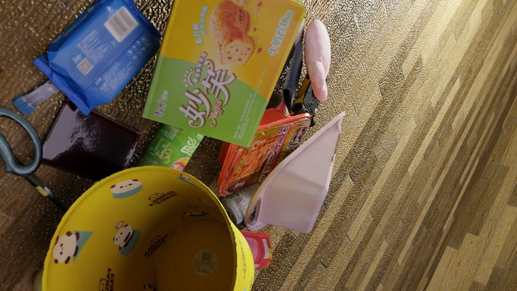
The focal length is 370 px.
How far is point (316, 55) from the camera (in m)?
0.72
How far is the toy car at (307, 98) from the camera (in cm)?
82.8
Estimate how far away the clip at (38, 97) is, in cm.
45.9
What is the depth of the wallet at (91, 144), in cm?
52.3
